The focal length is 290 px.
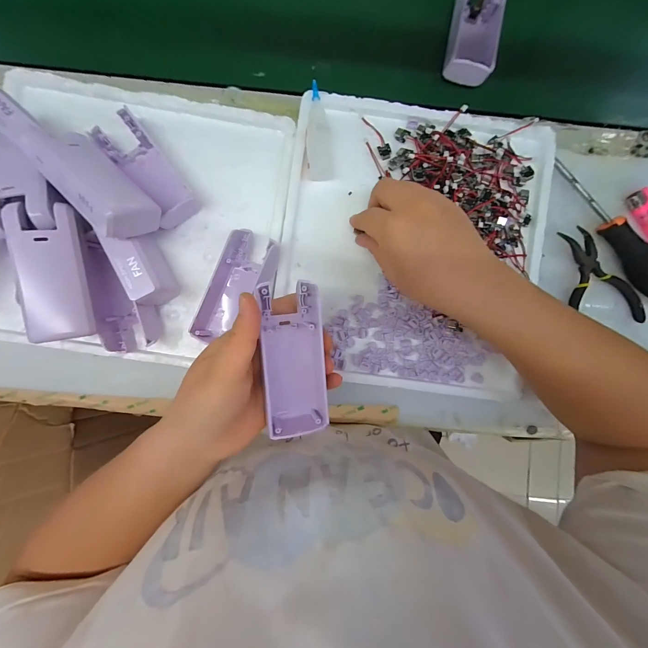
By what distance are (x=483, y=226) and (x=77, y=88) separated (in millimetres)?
405

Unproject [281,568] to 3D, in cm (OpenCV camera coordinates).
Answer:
(-2.4, 13.6, 16.5)

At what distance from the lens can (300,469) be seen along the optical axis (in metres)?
0.21

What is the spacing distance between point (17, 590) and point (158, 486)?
0.402ft

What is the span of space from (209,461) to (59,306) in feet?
0.55

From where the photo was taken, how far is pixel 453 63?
0.954 feet

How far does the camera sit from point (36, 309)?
21.5 cm

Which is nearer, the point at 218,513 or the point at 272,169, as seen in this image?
the point at 218,513

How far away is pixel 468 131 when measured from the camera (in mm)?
281

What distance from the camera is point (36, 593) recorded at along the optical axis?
0.20 m

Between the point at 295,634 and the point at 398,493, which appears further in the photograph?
the point at 398,493

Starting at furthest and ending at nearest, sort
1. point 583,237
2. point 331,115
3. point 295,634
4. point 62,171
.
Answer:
point 583,237 → point 331,115 → point 62,171 → point 295,634

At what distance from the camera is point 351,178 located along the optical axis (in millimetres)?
280

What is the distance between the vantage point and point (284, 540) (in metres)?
0.17

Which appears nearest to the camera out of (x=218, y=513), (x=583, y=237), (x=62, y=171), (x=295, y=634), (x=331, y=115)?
(x=295, y=634)

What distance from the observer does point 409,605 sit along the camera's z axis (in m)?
0.15

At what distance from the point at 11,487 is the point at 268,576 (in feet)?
1.32

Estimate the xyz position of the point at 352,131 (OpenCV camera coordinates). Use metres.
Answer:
(0.028, -0.190, 0.279)

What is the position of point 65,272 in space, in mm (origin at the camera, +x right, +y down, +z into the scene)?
(-202, -41, 221)

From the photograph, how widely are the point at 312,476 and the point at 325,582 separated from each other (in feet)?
0.18

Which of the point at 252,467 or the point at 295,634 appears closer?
the point at 295,634

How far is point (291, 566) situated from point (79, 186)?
0.982 feet

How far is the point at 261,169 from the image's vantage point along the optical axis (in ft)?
0.91
